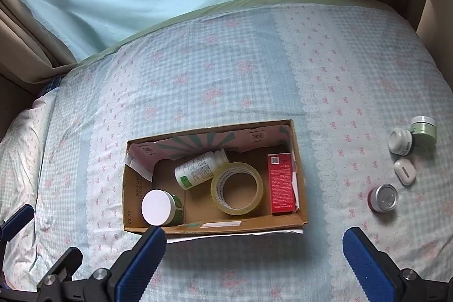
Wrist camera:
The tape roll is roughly nine centimetres across.
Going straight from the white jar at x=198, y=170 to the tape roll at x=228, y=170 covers six centimetres.
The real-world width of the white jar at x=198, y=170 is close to five centimetres.
